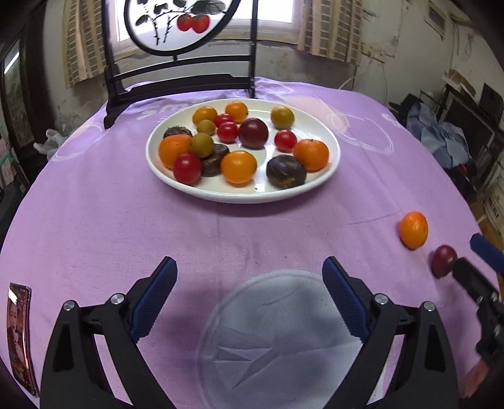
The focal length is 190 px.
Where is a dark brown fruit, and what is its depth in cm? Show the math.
Pixel: (286, 172)
Endpoints: (266, 175), (304, 167)
Size in pixels = √((304 - 266)² + (175 - 167)²) = 39 px
Real size ≈ 4.0 cm
Distance from the camera = focal length × real size / size in pixels = 190 × 4.0 / 39 = 19.5 cm
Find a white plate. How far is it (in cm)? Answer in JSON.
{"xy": [221, 195], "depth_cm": 15.9}
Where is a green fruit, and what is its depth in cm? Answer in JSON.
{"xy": [202, 144], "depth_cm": 18.9}
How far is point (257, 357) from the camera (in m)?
0.111
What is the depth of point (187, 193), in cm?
16.5
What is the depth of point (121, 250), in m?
0.158
